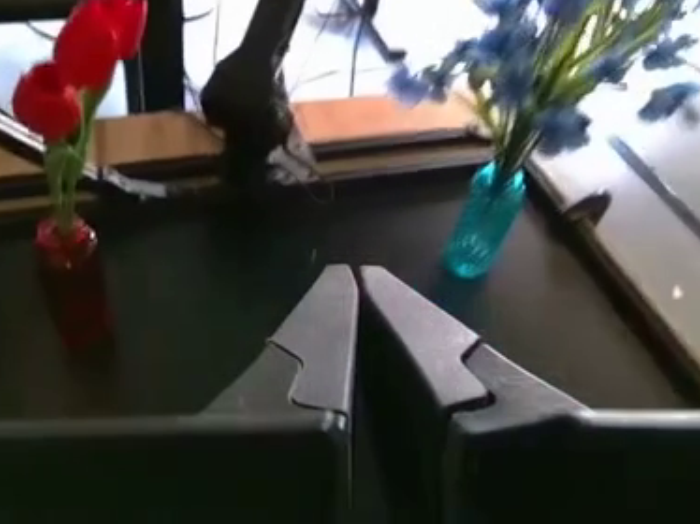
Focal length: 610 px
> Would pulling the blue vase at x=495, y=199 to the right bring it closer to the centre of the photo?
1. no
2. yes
1
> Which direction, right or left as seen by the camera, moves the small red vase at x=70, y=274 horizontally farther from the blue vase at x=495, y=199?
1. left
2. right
1
